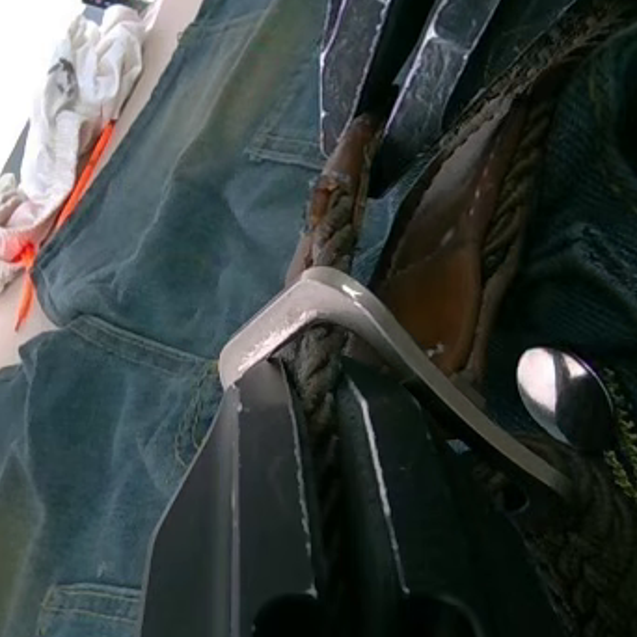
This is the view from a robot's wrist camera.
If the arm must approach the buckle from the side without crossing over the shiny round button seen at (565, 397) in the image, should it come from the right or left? left
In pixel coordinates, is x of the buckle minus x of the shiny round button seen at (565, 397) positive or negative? negative
